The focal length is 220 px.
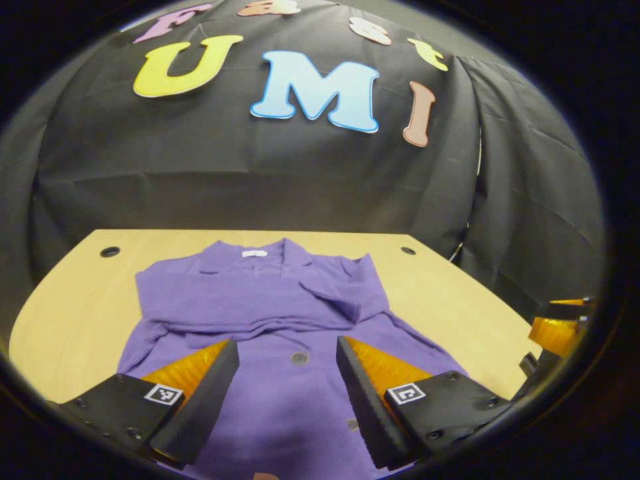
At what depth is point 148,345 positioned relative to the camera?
7.05 inches

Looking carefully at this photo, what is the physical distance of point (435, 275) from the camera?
56.2cm

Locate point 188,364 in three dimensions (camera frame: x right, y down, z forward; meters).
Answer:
(-0.071, 0.081, 0.084)

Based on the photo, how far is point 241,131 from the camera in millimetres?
502

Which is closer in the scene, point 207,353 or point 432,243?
point 207,353

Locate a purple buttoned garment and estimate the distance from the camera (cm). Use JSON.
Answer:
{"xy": [268, 313], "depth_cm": 27.6}

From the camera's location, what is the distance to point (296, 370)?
220mm

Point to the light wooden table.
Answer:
(67, 313)

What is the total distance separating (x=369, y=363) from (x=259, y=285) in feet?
0.929

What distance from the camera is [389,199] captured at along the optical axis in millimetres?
778

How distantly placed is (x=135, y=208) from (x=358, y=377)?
73.7cm

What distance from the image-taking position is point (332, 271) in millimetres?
482

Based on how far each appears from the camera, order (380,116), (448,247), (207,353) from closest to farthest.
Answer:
(207,353) < (380,116) < (448,247)

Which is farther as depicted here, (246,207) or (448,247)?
(448,247)

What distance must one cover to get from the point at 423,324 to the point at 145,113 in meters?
0.957

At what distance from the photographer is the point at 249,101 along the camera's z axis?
0.469 m

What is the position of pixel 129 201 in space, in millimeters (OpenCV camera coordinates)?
(-588, -145, 459)

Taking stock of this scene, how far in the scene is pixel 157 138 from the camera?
42.2 centimetres

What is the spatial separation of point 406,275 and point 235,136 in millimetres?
642
